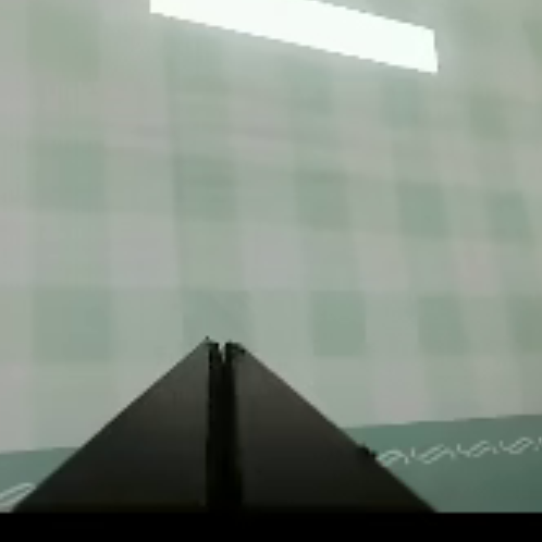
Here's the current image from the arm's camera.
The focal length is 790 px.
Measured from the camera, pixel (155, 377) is 390 mm away.
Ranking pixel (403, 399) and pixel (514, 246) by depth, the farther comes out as pixel (514, 246).
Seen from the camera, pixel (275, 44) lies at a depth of 483 mm.
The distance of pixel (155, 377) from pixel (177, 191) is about 102 mm.
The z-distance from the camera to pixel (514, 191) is 556 mm.
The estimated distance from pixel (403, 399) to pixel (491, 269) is 122 mm.
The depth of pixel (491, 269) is 527 mm.
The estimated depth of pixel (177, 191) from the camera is 423 mm.
